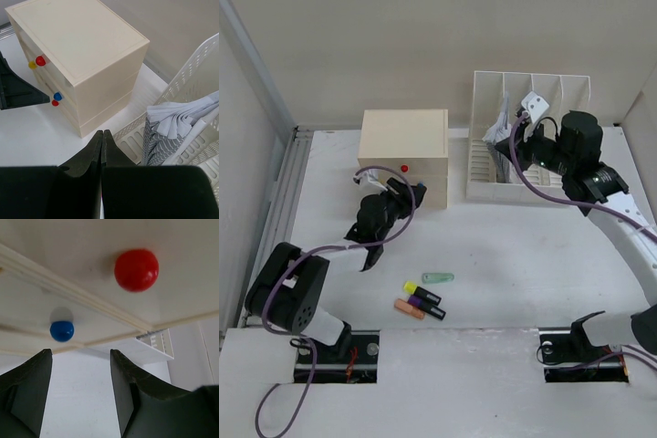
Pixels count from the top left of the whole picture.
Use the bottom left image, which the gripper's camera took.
<question>Robot, is the blue knob at <61, 331> under 0.04 m from your finger tips?</question>
<answer>Yes.</answer>
